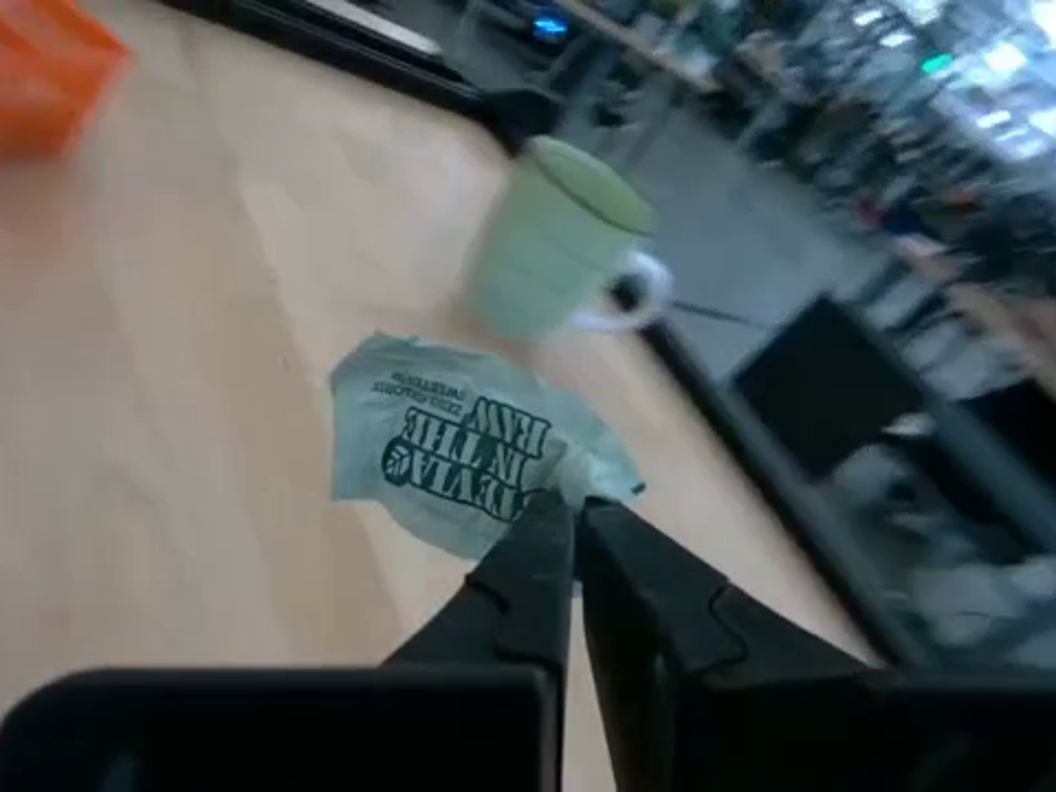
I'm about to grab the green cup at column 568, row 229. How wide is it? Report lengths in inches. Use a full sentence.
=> The green cup at column 568, row 229 has a width of 4.6 in.
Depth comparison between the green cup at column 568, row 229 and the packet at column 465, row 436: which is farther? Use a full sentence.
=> For the green cup at column 568, row 229 versus the packet at column 465, row 436, the deeper object is the green cup.
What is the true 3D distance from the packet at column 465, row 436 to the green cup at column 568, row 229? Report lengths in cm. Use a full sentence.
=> As the crow flies, the packet at column 465, row 436 to the green cup at column 568, row 229 is 28.3 cm.
